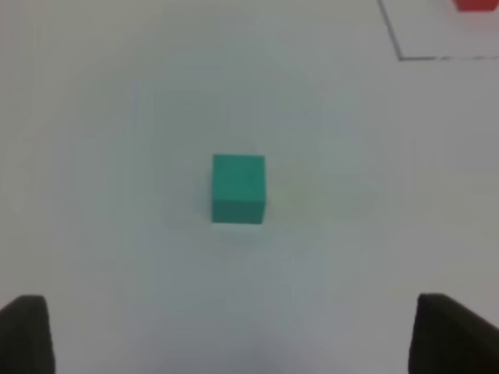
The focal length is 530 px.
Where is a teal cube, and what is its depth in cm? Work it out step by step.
Location: (239, 174)
Opposite edges: (238, 155), (238, 222)
Size in pixels = 222 - 155 = 67 px
Physical size ≈ 5.1 cm
Distance = focal length × physical size / size in pixels = 530 × 5.1 / 67 = 40.3 cm
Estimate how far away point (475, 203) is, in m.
0.410
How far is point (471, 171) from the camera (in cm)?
42.5
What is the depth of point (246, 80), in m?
0.481
